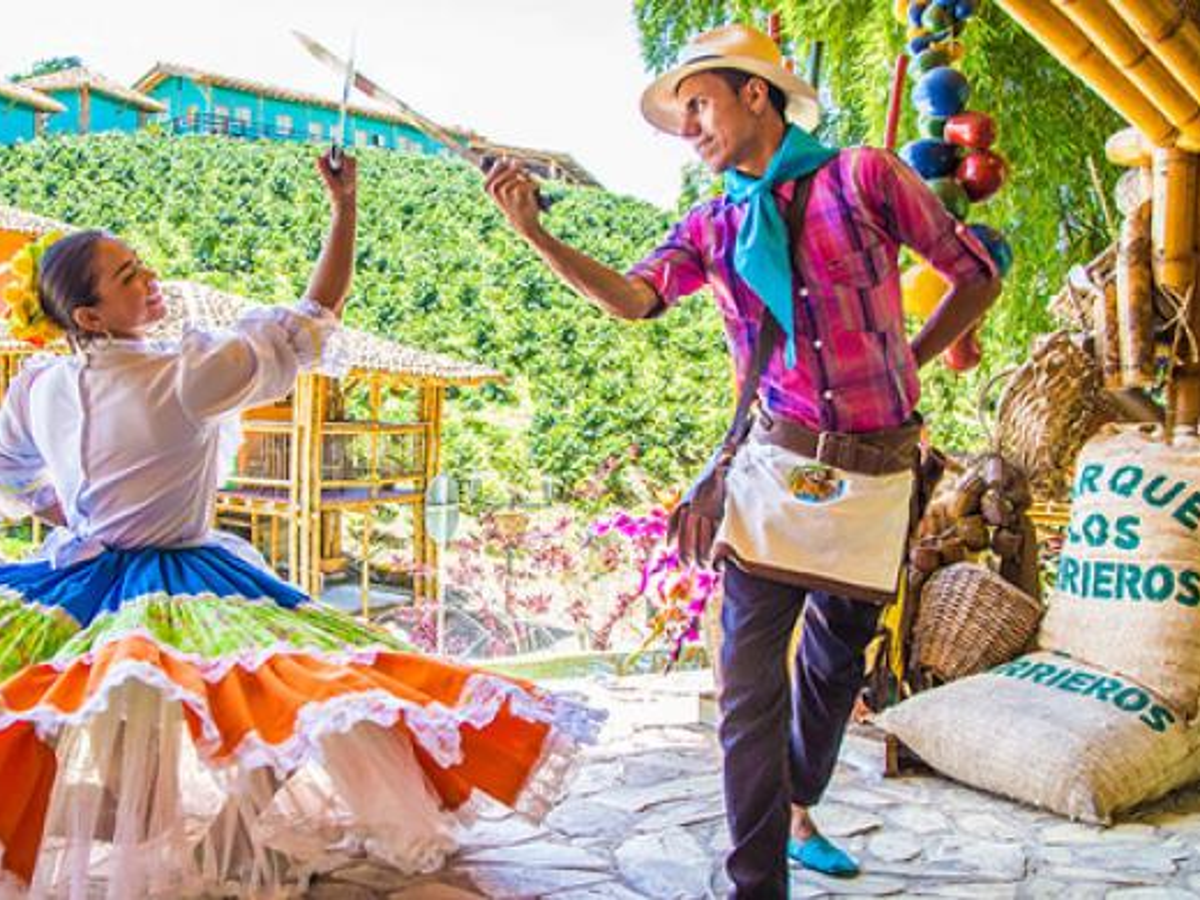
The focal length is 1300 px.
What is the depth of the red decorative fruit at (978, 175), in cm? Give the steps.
Opposite edges: (978, 149), (978, 202)
True span ≈ 12.5 cm
Span in the image = 202 - 149 = 53 px
Depth = focal length * true span / span in the image = 1300 * 12.5 / 53 = 306.6 cm
